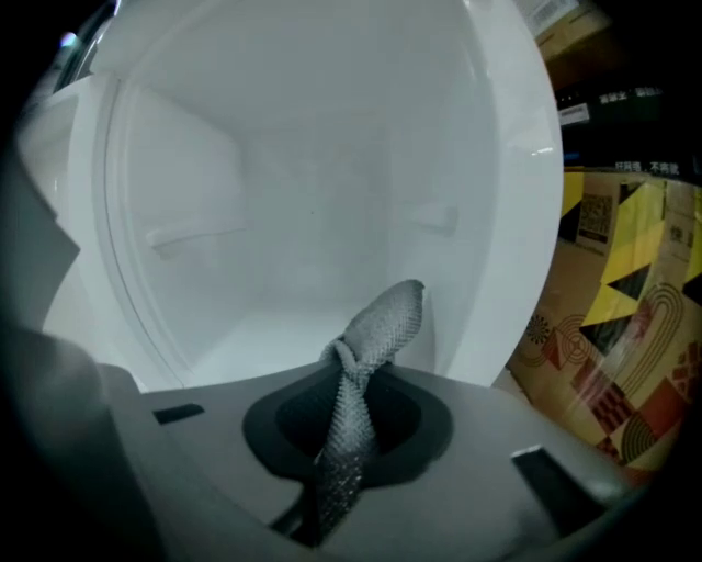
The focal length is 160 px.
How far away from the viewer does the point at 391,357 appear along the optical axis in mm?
94

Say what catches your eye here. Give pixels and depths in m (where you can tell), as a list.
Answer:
- grey cloth [380, 323]
- white cabinet [306, 198]: 0.193 m

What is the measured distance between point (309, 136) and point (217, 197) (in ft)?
0.48

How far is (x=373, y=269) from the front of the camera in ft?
0.75

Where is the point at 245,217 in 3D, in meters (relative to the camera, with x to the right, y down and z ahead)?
(-0.149, -0.084, 0.198)

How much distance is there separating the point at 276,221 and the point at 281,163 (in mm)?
75

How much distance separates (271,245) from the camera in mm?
216

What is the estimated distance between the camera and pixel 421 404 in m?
0.05

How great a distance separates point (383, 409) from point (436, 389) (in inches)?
1.28

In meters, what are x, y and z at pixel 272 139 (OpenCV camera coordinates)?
(-0.100, -0.173, 0.159)

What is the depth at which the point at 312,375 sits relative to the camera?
3.00 inches

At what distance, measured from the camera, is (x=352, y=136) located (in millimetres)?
162

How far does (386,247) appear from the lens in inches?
8.59

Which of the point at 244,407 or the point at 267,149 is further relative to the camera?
the point at 267,149

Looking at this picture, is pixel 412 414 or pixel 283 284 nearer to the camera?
pixel 412 414

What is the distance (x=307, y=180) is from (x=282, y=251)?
101 mm

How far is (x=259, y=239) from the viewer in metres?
0.21

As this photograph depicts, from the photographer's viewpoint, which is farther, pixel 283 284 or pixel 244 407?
pixel 283 284
